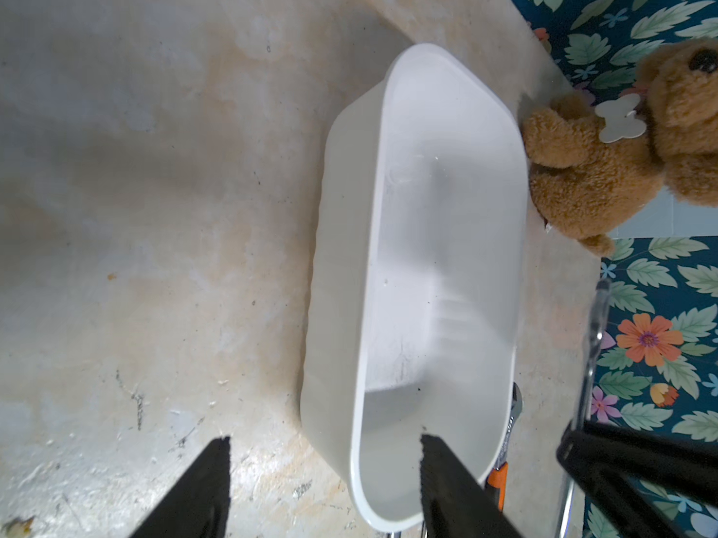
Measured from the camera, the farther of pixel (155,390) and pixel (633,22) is pixel (633,22).
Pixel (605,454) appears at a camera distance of 14.4 centimetres.
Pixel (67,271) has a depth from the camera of 12.7 centimetres.
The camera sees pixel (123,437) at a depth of 14.2 centimetres.
